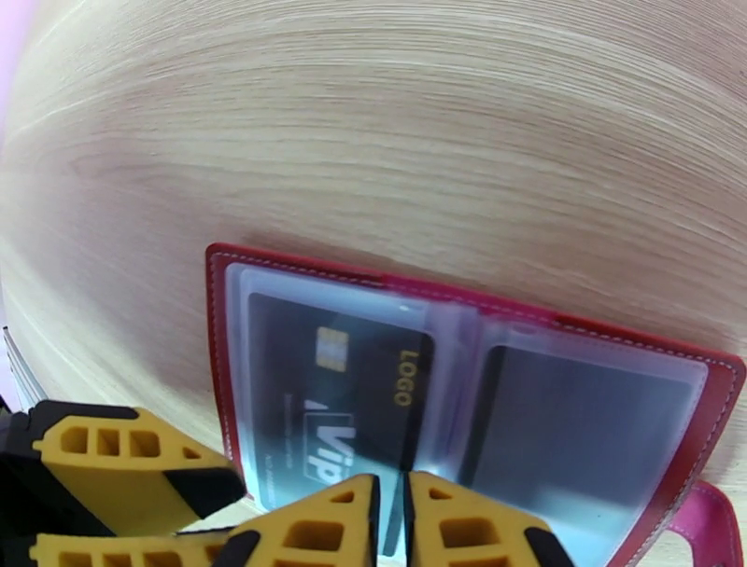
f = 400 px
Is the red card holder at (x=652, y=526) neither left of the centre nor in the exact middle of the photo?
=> yes
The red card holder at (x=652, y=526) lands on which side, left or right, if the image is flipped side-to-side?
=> left
